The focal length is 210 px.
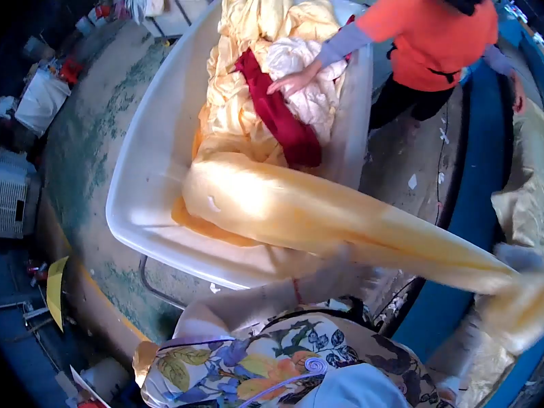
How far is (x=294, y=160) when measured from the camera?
683mm

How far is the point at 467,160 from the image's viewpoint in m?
0.995

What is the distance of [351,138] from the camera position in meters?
0.513

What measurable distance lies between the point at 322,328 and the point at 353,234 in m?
0.146

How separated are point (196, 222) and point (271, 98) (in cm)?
61.3

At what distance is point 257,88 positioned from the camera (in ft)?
2.548

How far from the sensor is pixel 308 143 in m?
0.684

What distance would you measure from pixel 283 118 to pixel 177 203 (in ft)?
1.922

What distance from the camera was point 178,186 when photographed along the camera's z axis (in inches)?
34.59

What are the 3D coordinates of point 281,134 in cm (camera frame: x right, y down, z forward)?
(2.8, -23.0, 66.5)

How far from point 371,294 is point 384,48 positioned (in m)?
1.471

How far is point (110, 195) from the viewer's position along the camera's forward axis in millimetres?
557

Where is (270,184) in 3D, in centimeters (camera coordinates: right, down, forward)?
(-0.3, -3.7, 40.6)

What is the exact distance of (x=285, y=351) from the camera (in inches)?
7.97

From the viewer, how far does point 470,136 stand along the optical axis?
1.000 meters

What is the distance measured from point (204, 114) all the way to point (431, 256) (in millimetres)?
998

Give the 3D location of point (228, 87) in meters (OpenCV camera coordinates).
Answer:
(-0.198, -0.513, 0.803)

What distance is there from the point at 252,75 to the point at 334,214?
78.8cm
